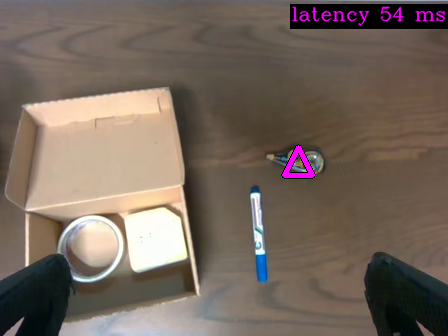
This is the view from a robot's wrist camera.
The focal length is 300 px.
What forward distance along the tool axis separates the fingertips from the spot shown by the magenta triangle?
384 mm

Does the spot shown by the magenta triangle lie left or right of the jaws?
Right

